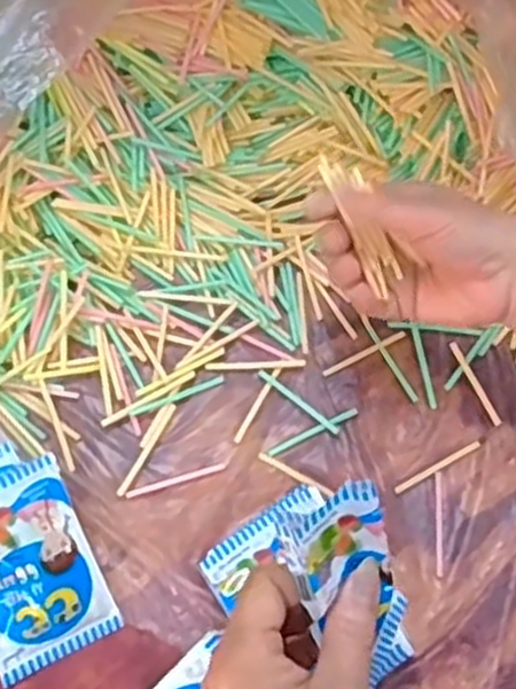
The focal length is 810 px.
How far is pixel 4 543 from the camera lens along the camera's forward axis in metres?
0.462

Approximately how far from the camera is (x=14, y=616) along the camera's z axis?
471 millimetres

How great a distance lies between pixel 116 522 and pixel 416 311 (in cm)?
21.3

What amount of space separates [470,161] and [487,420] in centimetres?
17.7

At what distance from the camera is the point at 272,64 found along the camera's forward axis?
1.831 feet

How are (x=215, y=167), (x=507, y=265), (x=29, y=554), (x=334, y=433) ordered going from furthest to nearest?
(x=215, y=167)
(x=334, y=433)
(x=29, y=554)
(x=507, y=265)

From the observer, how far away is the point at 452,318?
0.442 m

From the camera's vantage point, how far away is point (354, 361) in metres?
0.536

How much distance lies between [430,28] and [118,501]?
36.7 cm

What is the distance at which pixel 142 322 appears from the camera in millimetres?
545

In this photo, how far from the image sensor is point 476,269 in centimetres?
42.0

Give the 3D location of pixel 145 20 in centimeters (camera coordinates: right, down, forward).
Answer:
(-8.0, -22.7, 55.2)

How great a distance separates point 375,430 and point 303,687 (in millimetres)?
193

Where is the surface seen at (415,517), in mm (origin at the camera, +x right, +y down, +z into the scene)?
(95, 102, 497)

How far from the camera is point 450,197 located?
1.402ft

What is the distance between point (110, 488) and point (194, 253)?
0.536 feet

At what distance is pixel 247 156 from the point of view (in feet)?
1.865

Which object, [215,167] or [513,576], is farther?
[215,167]

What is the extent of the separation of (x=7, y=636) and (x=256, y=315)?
0.760 feet

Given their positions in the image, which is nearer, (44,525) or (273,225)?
(44,525)

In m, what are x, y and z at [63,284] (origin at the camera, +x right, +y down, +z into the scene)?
(-0.124, -0.039, 0.530)

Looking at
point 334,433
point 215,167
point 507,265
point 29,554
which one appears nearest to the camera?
point 507,265

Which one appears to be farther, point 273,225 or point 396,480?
point 273,225
